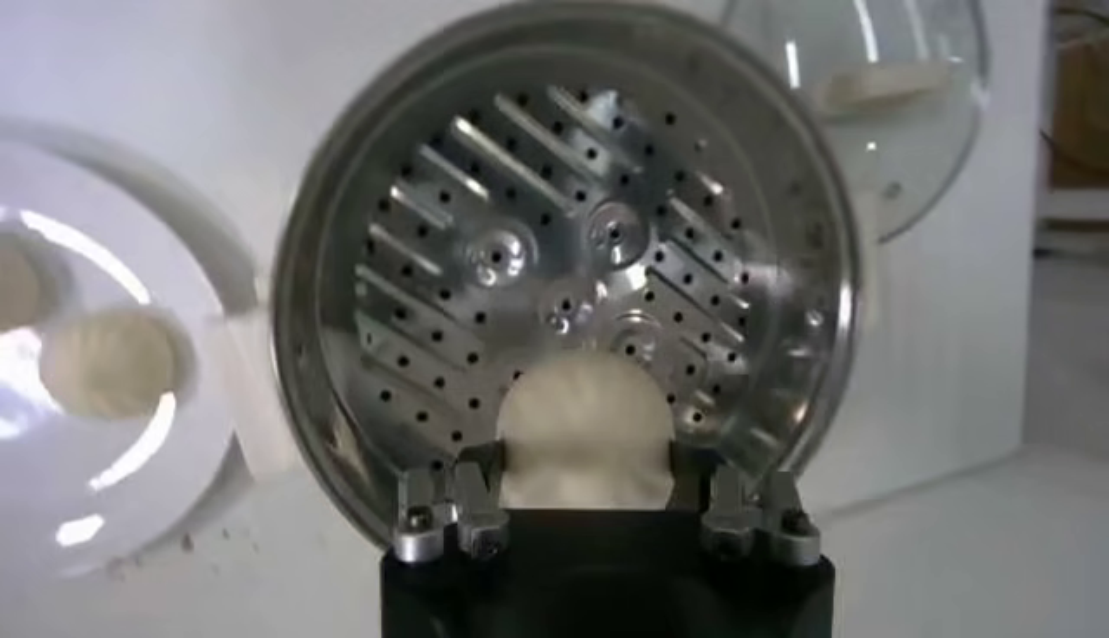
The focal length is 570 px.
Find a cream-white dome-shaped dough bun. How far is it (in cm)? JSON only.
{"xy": [110, 361], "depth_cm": 41.9}
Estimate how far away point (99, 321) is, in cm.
41.2
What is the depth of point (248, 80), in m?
0.406
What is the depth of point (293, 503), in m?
0.475
